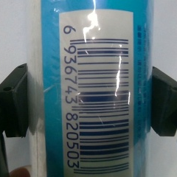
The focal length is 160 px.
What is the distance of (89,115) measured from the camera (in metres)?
0.07

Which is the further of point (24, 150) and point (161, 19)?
point (161, 19)

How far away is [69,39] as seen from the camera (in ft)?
0.21

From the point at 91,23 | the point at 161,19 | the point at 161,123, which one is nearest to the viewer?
the point at 91,23

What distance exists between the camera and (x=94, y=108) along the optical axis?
67mm

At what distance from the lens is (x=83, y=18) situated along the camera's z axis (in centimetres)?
6.4

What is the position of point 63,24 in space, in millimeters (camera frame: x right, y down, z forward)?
(-10, -26, 64)

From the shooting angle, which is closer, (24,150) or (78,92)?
(78,92)

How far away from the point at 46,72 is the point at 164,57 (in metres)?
0.10

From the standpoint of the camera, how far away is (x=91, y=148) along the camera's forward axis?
0.222 feet

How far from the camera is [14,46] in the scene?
104mm

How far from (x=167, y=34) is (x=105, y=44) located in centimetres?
8.2

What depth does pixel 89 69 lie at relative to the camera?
2.57 inches

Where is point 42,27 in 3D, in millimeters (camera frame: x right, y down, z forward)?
(-20, -26, 67)

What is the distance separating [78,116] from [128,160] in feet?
0.10

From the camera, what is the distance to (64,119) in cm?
6.7

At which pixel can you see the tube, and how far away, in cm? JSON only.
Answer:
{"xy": [93, 91], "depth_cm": 6.6}

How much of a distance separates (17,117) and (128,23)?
0.07 metres
